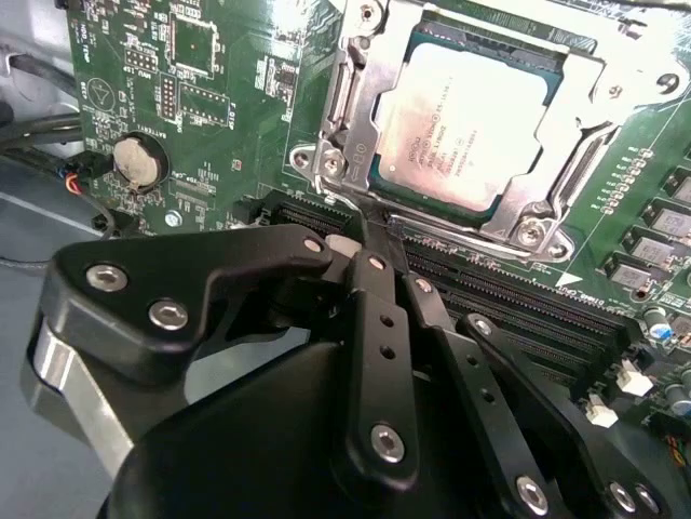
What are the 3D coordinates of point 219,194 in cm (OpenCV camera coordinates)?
(-5.0, -2.6, 17.3)

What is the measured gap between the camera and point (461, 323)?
119mm

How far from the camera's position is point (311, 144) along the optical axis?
5.92 inches

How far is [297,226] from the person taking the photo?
0.116 m

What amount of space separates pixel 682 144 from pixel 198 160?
0.524ft

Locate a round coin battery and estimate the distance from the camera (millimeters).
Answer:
(139, 160), 168 millimeters

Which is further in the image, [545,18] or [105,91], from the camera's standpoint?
[105,91]

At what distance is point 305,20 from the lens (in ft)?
0.425

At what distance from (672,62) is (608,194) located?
1.48 inches

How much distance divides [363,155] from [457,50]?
0.041 m

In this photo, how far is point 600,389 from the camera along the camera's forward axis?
0.507ft

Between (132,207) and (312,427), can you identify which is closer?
(312,427)

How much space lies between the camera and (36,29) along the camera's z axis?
0.174 m

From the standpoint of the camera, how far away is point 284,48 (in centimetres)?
13.6

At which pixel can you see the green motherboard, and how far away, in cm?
(217, 119), 15.6 cm

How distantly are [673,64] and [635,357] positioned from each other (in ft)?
0.302

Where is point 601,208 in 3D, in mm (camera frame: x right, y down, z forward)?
(81, -15, 133)

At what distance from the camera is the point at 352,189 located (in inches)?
5.84

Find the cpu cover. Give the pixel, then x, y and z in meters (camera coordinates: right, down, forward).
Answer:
[362,96], at (0.006, -0.049, 0.130)

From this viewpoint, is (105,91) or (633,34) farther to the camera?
(105,91)

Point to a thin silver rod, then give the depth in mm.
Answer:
(350, 202), 154 mm
